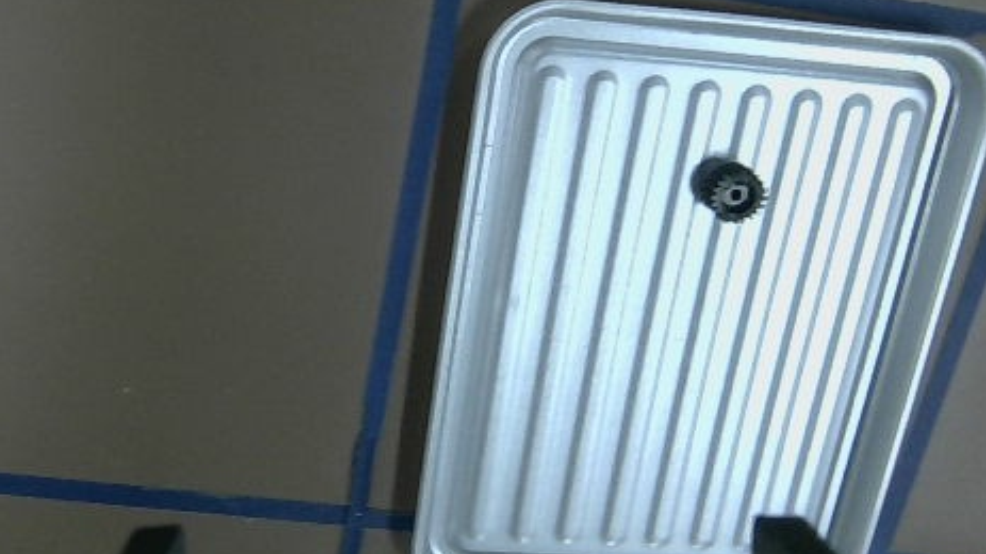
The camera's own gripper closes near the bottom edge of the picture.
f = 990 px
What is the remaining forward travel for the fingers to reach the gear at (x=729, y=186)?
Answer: 8.8 in
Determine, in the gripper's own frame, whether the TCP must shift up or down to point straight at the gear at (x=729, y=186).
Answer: up
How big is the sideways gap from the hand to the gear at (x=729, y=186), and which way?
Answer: 4.6 in to the right
